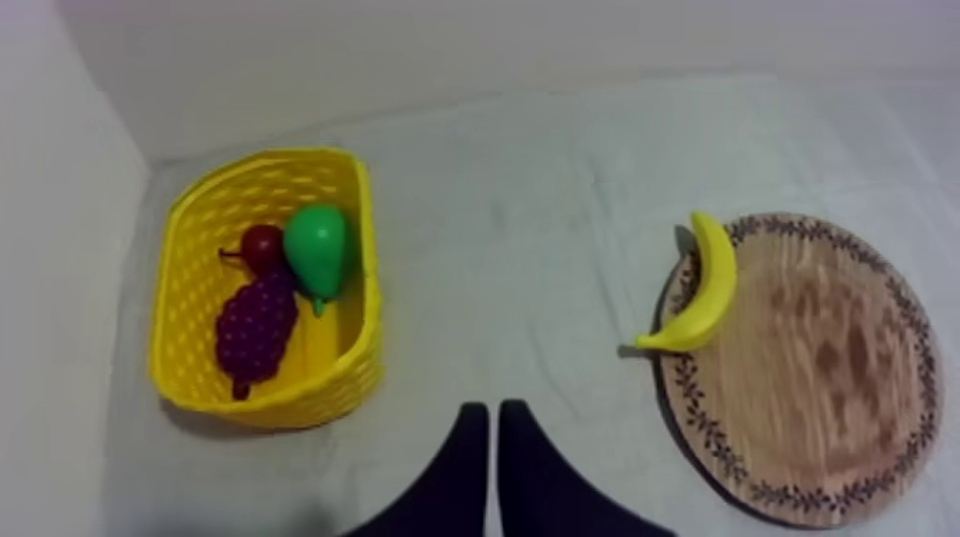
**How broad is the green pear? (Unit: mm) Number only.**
59

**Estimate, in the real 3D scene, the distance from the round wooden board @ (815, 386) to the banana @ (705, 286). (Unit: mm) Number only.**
148

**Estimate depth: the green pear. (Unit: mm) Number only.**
475

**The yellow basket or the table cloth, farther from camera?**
table cloth

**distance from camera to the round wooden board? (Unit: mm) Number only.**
440

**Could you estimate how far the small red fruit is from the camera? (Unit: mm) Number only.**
493

